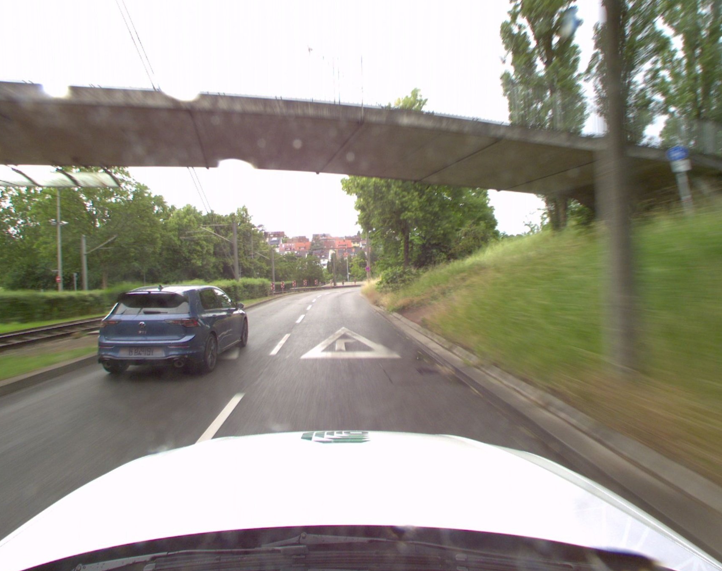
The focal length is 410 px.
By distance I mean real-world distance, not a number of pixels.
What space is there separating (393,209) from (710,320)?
52.8 ft

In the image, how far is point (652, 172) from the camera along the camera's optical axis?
14364 mm

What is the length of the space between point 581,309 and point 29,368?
27.5 ft

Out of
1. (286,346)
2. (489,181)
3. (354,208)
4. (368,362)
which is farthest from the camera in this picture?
(354,208)

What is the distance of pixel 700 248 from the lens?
625 centimetres

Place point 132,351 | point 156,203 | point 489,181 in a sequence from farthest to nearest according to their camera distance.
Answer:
point 156,203 > point 489,181 > point 132,351

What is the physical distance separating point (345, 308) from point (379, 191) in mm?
6120

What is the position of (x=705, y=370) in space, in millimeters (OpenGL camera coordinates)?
(2453, -598, -3181)

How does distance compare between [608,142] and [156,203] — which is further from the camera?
[156,203]

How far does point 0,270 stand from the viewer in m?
50.9

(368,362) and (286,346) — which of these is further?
(286,346)

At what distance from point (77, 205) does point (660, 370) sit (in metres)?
50.8

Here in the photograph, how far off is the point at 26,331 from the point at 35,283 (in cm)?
4933

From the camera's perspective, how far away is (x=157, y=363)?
5.42 meters

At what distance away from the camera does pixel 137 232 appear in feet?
153

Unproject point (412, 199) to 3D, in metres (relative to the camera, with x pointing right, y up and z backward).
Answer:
(2.35, 4.08, -19.77)

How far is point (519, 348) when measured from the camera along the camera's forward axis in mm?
5802

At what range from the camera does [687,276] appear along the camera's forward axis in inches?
206

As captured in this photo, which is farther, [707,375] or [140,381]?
[140,381]

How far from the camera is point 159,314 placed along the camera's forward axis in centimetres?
558

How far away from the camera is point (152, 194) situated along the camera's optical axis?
50.7m

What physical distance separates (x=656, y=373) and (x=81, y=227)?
5089 centimetres

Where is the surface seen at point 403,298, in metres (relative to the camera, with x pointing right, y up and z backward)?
(1.55, -0.47, -15.97)
